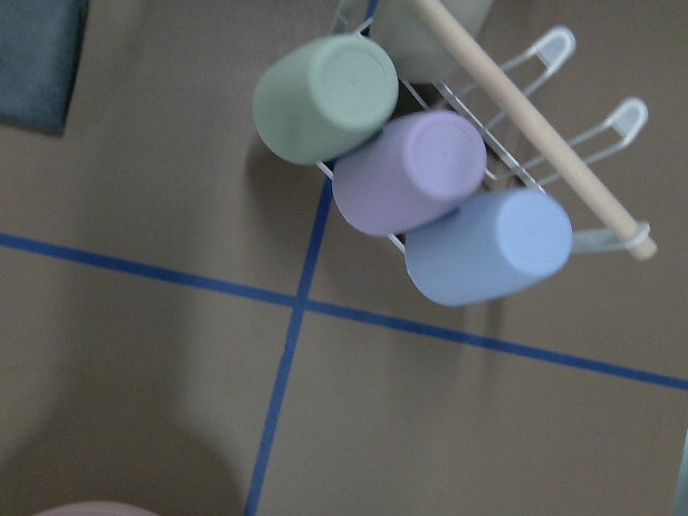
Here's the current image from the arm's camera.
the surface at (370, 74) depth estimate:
27.2 centimeters
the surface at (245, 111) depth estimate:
41.7 centimeters
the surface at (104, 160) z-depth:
39.8 centimeters
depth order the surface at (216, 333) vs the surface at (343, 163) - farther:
The surface at (216, 333)
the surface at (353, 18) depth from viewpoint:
43.6 centimeters
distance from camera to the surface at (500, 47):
45.6 centimeters
